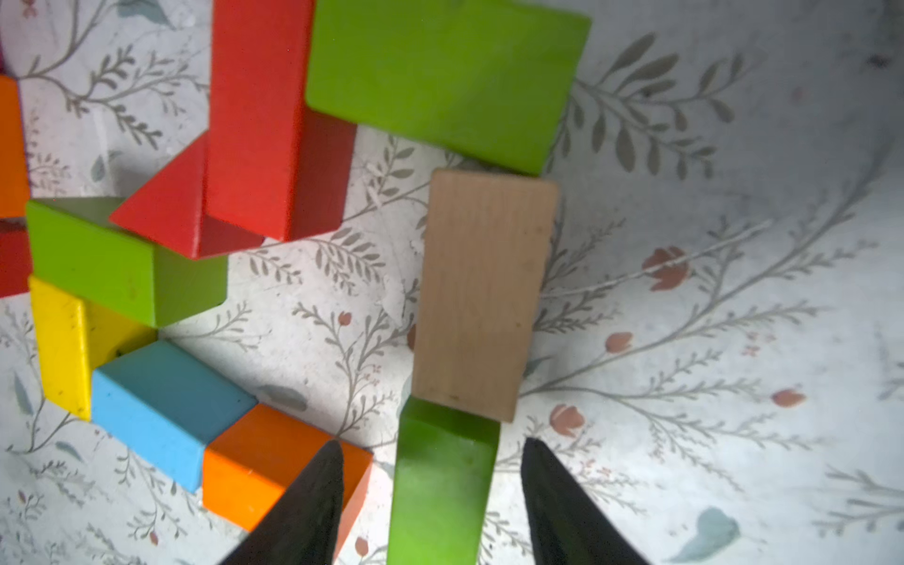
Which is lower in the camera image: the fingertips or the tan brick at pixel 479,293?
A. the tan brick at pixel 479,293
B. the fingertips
B.
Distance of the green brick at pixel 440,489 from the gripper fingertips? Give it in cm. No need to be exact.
1 centimetre
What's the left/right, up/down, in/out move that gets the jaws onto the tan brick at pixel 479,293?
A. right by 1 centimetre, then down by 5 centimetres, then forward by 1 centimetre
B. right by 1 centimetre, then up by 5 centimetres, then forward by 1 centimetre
B.
